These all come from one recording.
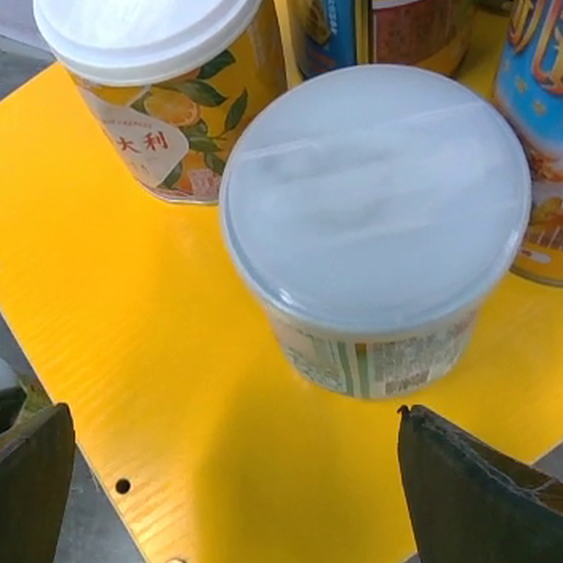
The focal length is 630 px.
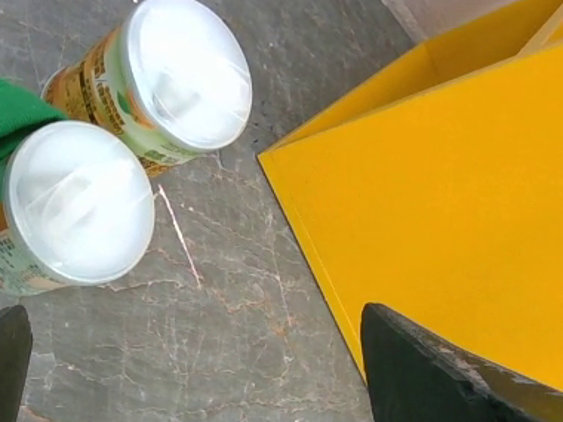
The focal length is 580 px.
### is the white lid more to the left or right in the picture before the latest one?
Right.

